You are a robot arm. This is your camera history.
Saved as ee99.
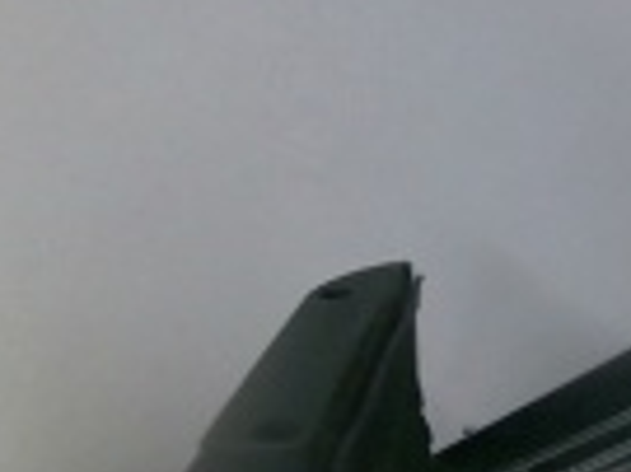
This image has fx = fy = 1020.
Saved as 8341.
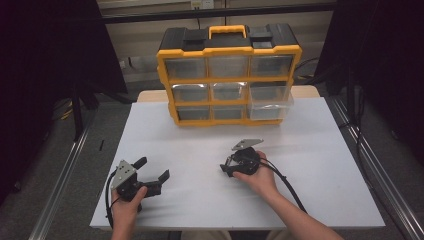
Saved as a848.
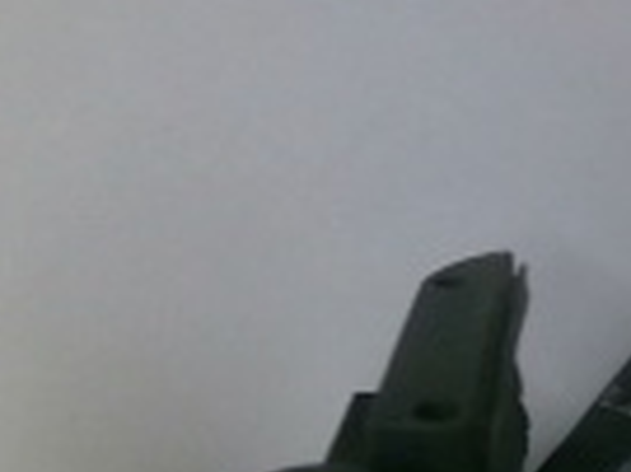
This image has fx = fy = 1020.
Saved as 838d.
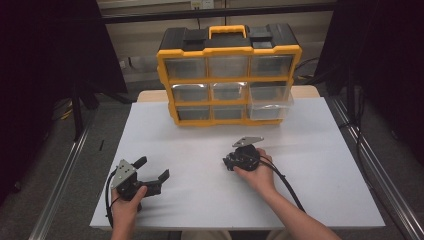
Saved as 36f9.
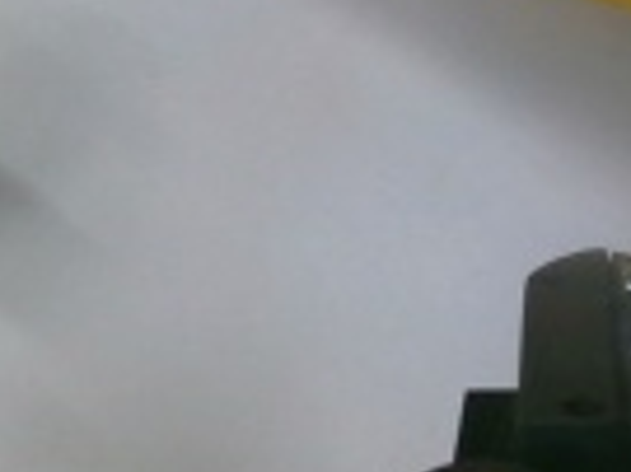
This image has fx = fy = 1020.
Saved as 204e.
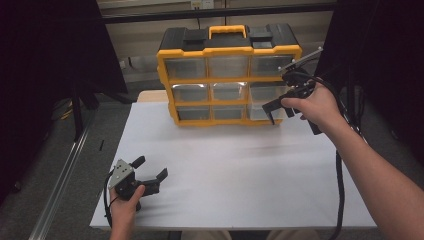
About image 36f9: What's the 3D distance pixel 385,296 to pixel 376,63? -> about 9.9cm
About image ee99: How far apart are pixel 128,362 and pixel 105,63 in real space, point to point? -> about 5.2cm
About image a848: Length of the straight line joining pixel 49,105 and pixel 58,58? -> about 0.9cm
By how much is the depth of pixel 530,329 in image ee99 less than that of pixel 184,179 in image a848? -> 3.1cm
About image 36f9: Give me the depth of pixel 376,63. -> about 41.2cm
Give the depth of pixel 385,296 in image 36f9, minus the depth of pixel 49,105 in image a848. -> 20.7cm
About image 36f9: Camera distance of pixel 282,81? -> about 43.0cm
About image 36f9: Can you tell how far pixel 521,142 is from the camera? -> about 36.8cm
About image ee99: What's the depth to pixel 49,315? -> about 14.2cm
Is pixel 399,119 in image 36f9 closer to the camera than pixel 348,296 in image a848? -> nope
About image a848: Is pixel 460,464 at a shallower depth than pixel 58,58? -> yep
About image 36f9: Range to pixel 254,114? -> about 43.0cm
